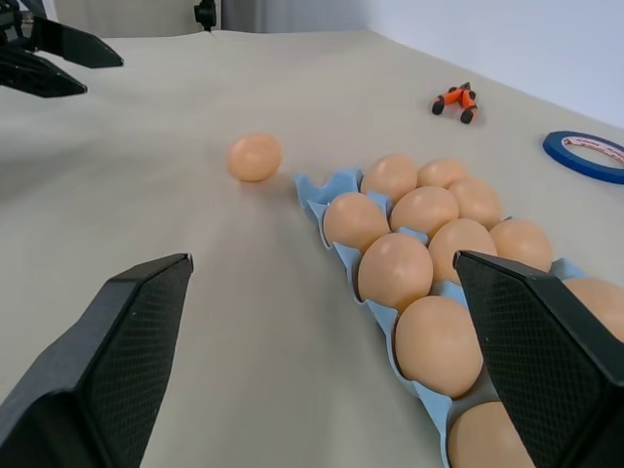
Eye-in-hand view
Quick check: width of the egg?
0.044 m

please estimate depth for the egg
0.315 m

